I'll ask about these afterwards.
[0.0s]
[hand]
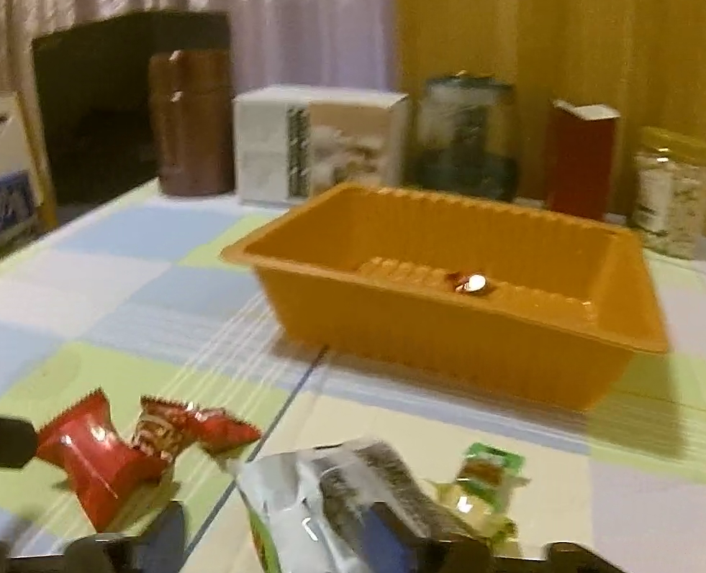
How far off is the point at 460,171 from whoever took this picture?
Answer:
approximately 0.59 m
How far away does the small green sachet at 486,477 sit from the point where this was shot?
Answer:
approximately 0.23 m
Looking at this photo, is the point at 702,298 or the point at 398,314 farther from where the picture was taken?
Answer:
the point at 702,298
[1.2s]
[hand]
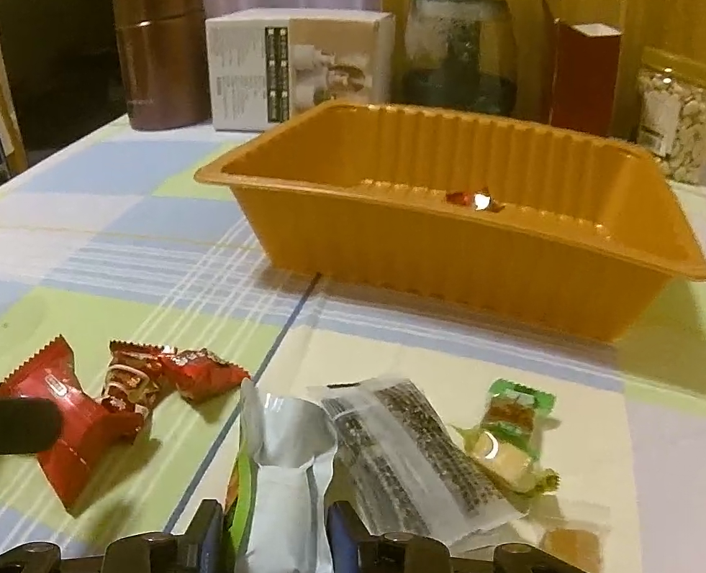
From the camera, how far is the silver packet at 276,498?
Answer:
approximately 0.12 m
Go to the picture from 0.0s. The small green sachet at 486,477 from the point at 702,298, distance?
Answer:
approximately 0.38 m
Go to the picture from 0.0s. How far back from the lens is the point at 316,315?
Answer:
approximately 0.34 m
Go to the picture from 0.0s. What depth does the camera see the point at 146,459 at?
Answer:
approximately 0.22 m
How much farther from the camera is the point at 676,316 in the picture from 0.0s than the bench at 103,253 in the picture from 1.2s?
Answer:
0.08 m
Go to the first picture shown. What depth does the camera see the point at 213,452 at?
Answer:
approximately 0.26 m
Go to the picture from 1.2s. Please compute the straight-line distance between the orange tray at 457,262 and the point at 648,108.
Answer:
approximately 0.41 m
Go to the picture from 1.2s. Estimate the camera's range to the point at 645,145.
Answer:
approximately 0.53 m
